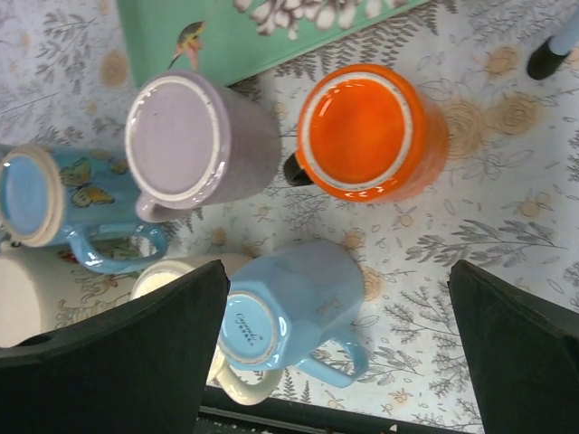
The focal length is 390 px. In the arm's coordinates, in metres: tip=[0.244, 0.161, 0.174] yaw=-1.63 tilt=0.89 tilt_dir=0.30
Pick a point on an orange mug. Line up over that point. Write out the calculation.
Orange mug: at (371, 153)
Where the gripper would land: (425, 231)
Offset right in the picture ≈ -0.016 m
Offset up in the picture ≈ 0.053 m
Picture right, in the arm's axes = (cos(yaw), sin(yaw)) = (cos(-1.63), sin(-1.63)) = (-0.059, -0.998)
Picture up, in the arm's axes = (-sin(yaw), cos(yaw)) = (0.998, -0.059)
Move = offset right × picture right + offset up × picture up = -0.016 × (-0.059, -0.998) + 0.053 × (0.998, -0.059) = (0.054, 0.013) m
Target = tip + move = (0.244, 0.161) + (0.054, 0.013) = (0.298, 0.174) m
Distance to move = √(0.054² + 0.013²) = 0.056 m
Lined up to begin with (within 0.02 m)? 0.056 ≥ 0.02, so no
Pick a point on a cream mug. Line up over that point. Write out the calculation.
Cream mug: at (249, 393)
Where the gripper would land: (425, 231)
Offset right in the picture ≈ -0.122 m
Offset up in the picture ≈ -0.124 m
Picture right, in the arm's axes = (cos(yaw), sin(yaw)) = (cos(-1.63), sin(-1.63)) = (-0.059, -0.998)
Picture up, in the arm's axes = (-sin(yaw), cos(yaw)) = (0.998, -0.059)
Move = offset right × picture right + offset up × picture up = -0.122 × (-0.059, -0.998) + (-0.124) × (0.998, -0.059) = (-0.117, 0.129) m
Target = tip + move = (0.244, 0.161) + (-0.117, 0.129) = (0.127, 0.290) m
Distance to move = √((-0.117)² + 0.129²) = 0.174 m
Lined up to begin with (within 0.02 m)? 0.174 ≥ 0.02, so no
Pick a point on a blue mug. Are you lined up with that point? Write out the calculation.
Blue mug: at (68, 193)
Where the gripper would land: (425, 231)
Offset right in the picture ≈ -0.256 m
Offset up in the picture ≈ 0.031 m
Picture right, in the arm's axes = (cos(yaw), sin(yaw)) = (cos(-1.63), sin(-1.63)) = (-0.059, -0.998)
Picture up, in the arm's axes = (-sin(yaw), cos(yaw)) = (0.998, -0.059)
Move = offset right × picture right + offset up × picture up = -0.256 × (-0.059, -0.998) + 0.031 × (0.998, -0.059) = (0.046, 0.254) m
Target = tip + move = (0.244, 0.161) + (0.046, 0.254) = (0.290, 0.415) m
Distance to move = √(0.046² + 0.254²) = 0.258 m
Lined up (within 0.02 m)? 0.258 ≥ 0.02, so no
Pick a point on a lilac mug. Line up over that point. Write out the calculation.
Lilac mug: at (204, 145)
Where the gripper would land: (425, 231)
Offset right in the picture ≈ -0.139 m
Offset up in the picture ≈ 0.064 m
Picture right, in the arm's axes = (cos(yaw), sin(yaw)) = (cos(-1.63), sin(-1.63)) = (-0.059, -0.998)
Picture up, in the arm's axes = (-sin(yaw), cos(yaw)) = (0.998, -0.059)
Move = offset right × picture right + offset up × picture up = -0.139 × (-0.059, -0.998) + 0.064 × (0.998, -0.059) = (0.072, 0.135) m
Target = tip + move = (0.244, 0.161) + (0.072, 0.135) = (0.316, 0.296) m
Distance to move = √(0.072² + 0.135²) = 0.153 m
Lined up to begin with (within 0.02 m)? 0.153 ≥ 0.02, so no
